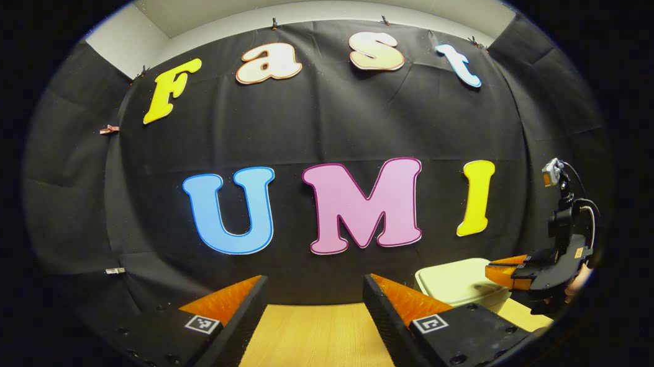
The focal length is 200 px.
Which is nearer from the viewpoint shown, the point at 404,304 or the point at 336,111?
the point at 404,304

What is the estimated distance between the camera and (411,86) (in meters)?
0.570

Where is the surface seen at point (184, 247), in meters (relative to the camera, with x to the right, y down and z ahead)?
(-0.519, 0.267, 0.556)

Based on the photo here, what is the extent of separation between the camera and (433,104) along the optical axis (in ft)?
1.846

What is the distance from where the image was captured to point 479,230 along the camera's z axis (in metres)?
0.564

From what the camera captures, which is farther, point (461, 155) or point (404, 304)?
point (461, 155)

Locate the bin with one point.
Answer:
(451, 282)

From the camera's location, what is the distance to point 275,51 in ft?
1.829

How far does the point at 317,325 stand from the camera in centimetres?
52.1

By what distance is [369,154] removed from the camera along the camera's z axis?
1.868 feet

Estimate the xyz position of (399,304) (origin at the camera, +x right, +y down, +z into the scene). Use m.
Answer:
(0.044, 0.079, 0.089)

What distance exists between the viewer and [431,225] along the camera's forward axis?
56.8 centimetres

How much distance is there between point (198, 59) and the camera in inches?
21.58

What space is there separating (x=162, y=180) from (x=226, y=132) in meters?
0.335

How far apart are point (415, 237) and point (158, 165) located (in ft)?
3.162

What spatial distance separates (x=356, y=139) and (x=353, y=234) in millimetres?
320

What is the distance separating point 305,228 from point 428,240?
1.340 ft
